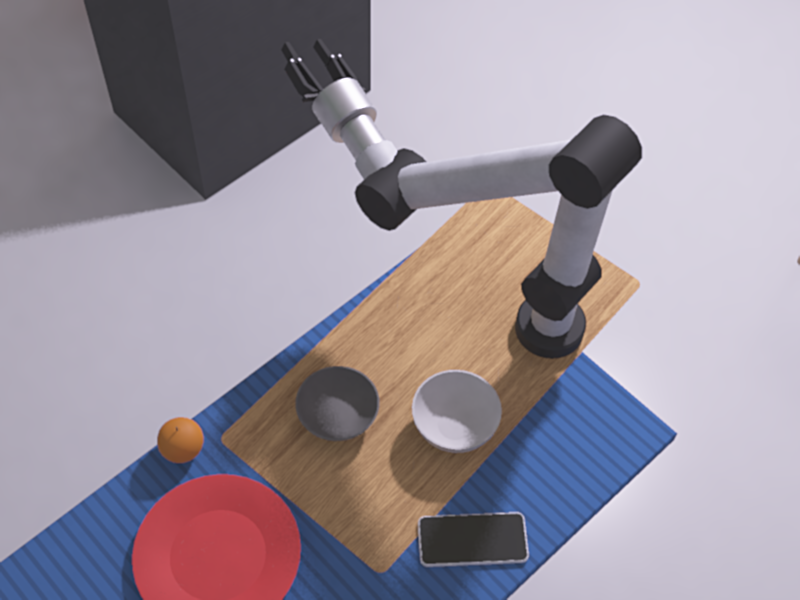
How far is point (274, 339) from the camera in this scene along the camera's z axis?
2738 millimetres

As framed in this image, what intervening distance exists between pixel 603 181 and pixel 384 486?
589mm

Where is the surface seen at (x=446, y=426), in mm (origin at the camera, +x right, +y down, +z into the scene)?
(73, 200, 1828)

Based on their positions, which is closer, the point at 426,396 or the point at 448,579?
the point at 448,579

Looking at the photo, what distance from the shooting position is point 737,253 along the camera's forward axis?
9.539ft

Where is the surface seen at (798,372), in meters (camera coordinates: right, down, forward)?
(0.938, 0.171, 2.723)

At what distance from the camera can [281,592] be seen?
1.662 meters

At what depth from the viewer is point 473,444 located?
1.798 m

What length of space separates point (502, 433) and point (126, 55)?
1484 mm

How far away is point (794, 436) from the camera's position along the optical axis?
2631mm

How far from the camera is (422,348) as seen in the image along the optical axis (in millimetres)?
1910

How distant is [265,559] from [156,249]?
52.70 inches

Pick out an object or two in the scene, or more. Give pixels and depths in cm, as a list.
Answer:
- phone (472, 539): 172.2 cm
- bowl (337, 403): 184.6 cm

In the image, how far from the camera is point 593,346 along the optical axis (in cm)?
274.9

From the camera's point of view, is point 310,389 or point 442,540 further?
point 310,389

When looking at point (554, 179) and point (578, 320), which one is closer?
point (554, 179)

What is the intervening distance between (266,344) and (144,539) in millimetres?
1059

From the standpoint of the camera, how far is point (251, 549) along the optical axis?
5.612ft
